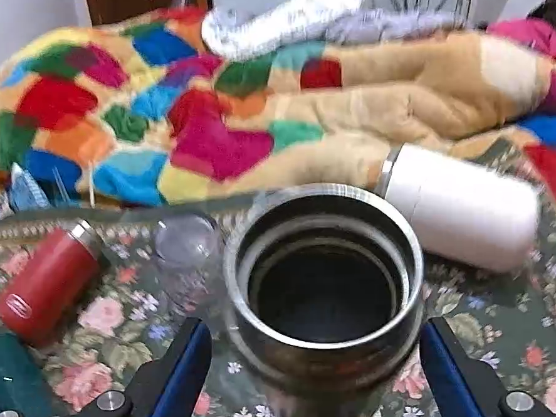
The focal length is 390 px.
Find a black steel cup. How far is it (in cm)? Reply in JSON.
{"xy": [327, 290], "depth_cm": 13.8}
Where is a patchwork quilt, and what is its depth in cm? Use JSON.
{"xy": [253, 111], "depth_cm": 67.5}
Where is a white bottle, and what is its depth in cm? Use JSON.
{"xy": [460, 215], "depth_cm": 29.8}
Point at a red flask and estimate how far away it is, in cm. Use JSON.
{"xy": [49, 284], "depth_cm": 28.3}
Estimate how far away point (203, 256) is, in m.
0.26
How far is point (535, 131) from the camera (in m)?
0.61
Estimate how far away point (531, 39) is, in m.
1.07
